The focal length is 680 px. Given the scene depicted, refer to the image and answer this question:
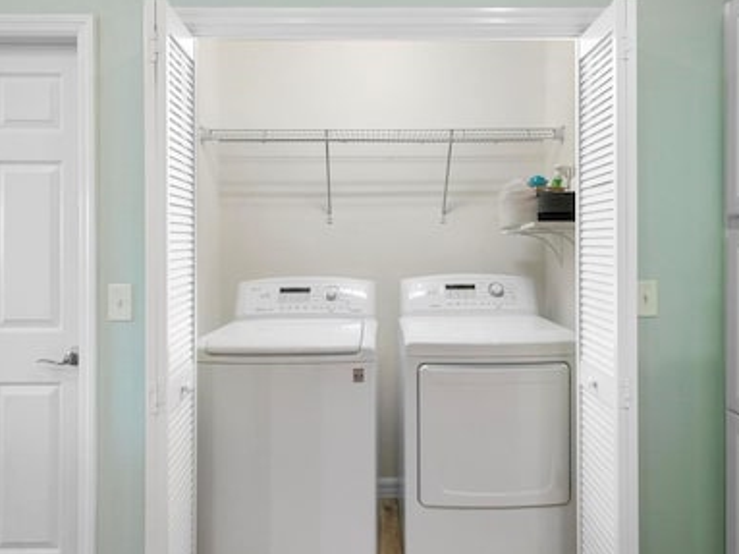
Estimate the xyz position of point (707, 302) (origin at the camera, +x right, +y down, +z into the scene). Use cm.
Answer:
(109, 8, 218)

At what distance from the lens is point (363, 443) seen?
2424 mm

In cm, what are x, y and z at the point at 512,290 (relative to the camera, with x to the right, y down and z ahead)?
(67, 6, 315)

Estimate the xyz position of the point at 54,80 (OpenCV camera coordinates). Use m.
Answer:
(-1.04, -0.65, 2.26)

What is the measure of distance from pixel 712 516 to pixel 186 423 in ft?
5.71

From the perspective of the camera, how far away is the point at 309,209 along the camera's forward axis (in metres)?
3.46

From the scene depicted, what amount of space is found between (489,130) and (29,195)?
2.07 meters

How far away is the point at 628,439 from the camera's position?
1.86 metres

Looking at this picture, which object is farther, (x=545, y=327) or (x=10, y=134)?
(x=545, y=327)

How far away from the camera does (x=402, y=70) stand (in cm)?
344

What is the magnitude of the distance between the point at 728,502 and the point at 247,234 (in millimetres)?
2387

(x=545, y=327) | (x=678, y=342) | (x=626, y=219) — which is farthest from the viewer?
(x=545, y=327)

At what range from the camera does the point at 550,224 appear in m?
2.66

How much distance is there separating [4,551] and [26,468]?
289mm

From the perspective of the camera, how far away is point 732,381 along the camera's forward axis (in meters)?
2.14

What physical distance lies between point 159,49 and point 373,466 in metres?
1.53

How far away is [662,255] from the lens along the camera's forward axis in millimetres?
2179

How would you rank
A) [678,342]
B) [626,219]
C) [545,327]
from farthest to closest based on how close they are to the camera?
[545,327] → [678,342] → [626,219]

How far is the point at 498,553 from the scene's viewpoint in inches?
99.1

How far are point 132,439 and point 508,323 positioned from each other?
1540 mm

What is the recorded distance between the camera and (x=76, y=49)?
7.37 ft

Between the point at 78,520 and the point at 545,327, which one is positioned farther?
the point at 545,327
